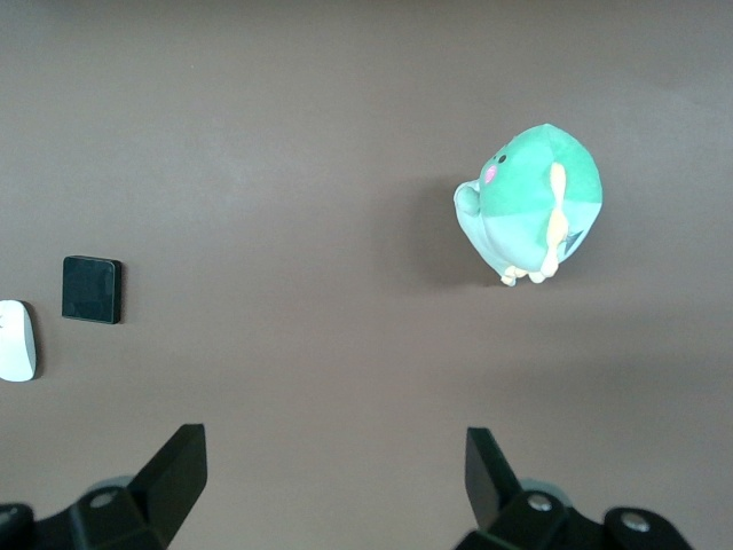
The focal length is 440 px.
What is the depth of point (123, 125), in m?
0.566
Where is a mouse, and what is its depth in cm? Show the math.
Pixel: (17, 339)
Opposite edges: (18, 301), (18, 382)
Size in pixels = 382 - 301 = 81 px
Physical size ≈ 11.3 cm
Distance = focal length · physical size / size in pixels = 440 · 11.3 / 81 = 61.4 cm
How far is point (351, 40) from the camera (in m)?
0.531
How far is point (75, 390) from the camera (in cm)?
61.4
